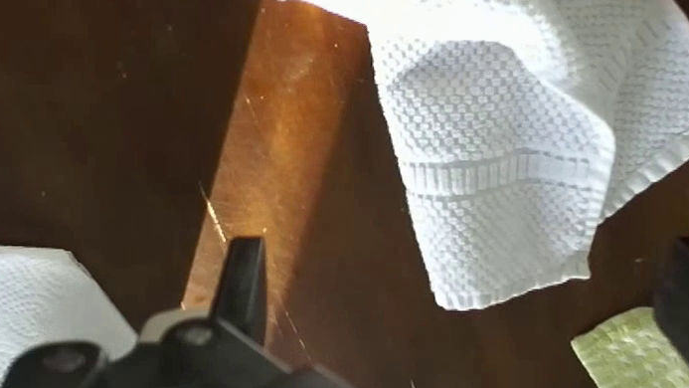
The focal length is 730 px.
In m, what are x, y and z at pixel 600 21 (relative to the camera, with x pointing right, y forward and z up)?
(0.115, 0.330, 0.078)

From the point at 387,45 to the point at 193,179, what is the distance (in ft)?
0.394

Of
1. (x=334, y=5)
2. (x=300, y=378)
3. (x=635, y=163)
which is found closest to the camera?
(x=300, y=378)

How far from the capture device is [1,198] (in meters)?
0.374

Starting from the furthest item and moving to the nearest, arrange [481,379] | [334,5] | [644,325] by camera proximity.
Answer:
[481,379]
[644,325]
[334,5]

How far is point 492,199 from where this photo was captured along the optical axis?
0.365 meters

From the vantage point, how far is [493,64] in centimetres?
33.8

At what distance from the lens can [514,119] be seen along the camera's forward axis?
35.2 centimetres

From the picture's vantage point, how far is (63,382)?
0.102 m

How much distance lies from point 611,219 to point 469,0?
142 mm

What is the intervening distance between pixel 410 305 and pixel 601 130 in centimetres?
13.9

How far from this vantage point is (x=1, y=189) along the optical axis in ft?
1.219

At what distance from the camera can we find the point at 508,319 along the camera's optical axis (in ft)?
1.352

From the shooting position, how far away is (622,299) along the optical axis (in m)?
0.407

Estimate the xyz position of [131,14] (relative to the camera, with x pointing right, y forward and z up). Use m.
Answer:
(-0.098, 0.330, 0.082)

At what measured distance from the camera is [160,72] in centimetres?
34.4

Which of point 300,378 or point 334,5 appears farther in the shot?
point 334,5

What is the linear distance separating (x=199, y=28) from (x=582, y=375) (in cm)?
29.4

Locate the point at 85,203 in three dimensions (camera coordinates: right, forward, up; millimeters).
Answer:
(-135, 376, -5)

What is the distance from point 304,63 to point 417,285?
13.9 cm

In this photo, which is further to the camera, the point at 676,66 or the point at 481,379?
the point at 481,379

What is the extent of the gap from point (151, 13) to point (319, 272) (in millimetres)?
161

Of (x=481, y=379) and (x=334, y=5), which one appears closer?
(x=334, y=5)
